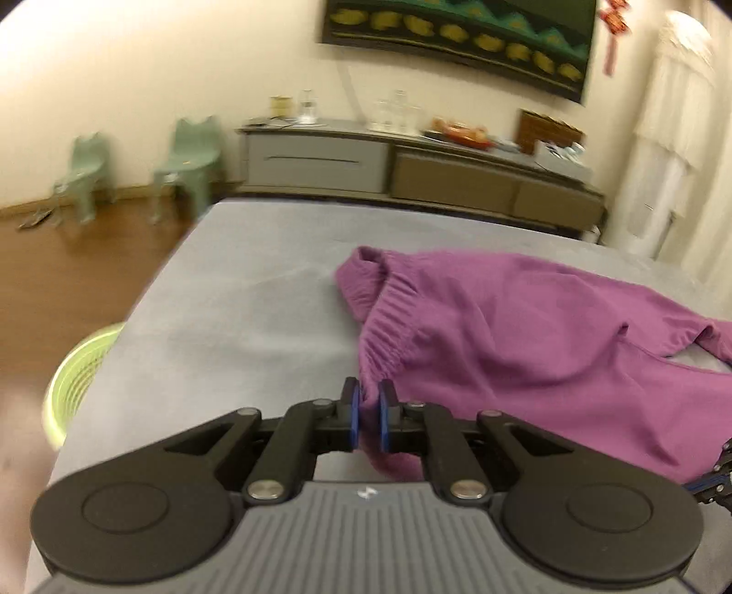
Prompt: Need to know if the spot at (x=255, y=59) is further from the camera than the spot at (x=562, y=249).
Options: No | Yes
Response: Yes

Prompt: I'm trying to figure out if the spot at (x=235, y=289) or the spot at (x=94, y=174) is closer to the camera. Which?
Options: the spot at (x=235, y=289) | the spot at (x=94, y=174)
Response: the spot at (x=235, y=289)

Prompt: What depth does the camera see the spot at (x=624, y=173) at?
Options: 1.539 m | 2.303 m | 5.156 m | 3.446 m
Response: 1.539 m

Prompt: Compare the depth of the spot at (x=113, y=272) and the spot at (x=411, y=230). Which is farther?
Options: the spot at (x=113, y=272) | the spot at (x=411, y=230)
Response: the spot at (x=113, y=272)

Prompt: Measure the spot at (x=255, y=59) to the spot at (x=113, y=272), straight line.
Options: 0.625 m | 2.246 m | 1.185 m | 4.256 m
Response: 1.185 m

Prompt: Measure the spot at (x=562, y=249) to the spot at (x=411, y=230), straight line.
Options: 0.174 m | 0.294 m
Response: 0.294 m

